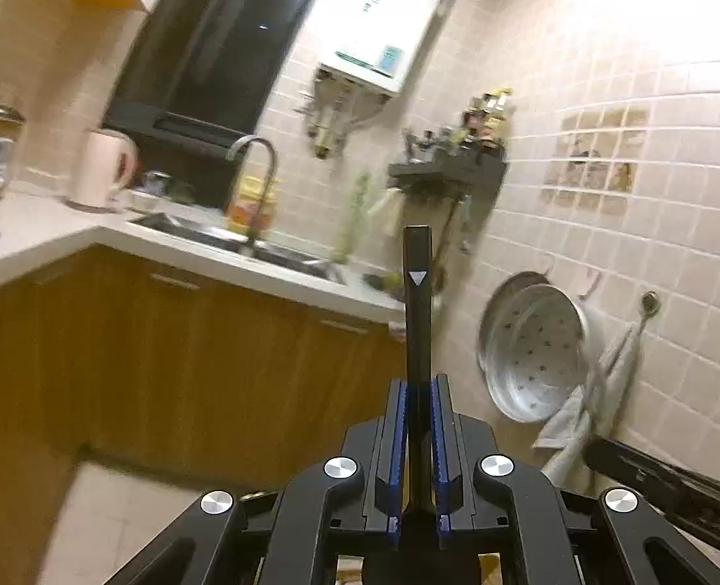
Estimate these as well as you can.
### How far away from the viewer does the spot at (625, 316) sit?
566 millimeters or so.

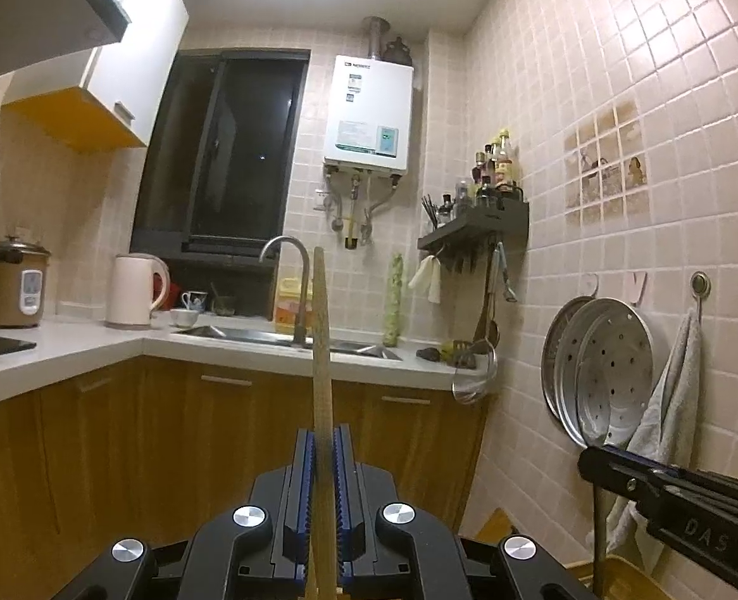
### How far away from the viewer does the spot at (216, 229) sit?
1635 millimeters or so.

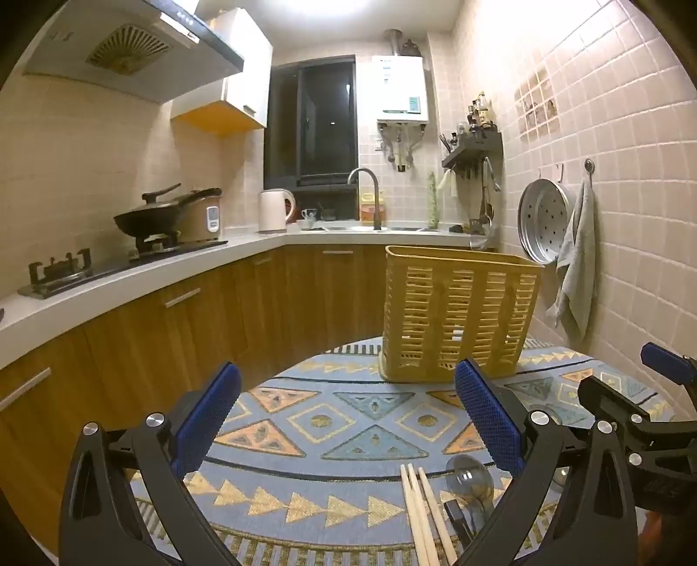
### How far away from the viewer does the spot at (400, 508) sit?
142 millimeters or so.

